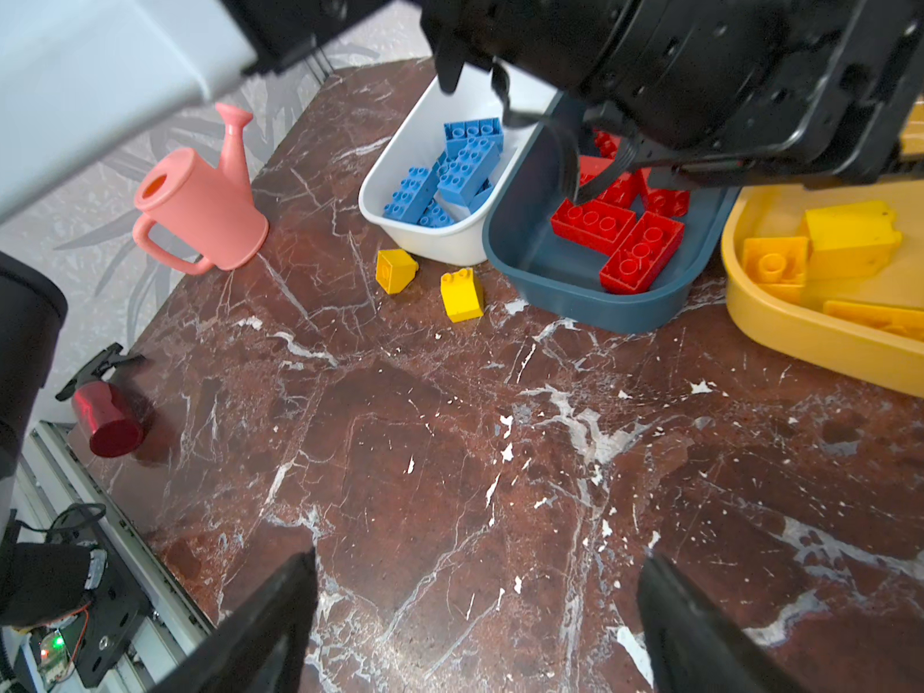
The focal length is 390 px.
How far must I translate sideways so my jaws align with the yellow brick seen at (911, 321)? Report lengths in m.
0.246 metres right.
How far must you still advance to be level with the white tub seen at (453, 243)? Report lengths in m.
0.289 metres.
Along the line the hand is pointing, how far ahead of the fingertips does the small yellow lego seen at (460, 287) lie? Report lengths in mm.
272 millimetres.
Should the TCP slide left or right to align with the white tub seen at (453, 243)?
Left.
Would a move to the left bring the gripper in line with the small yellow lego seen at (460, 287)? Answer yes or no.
Yes.
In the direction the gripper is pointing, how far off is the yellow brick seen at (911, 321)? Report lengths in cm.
14.3 centimetres.
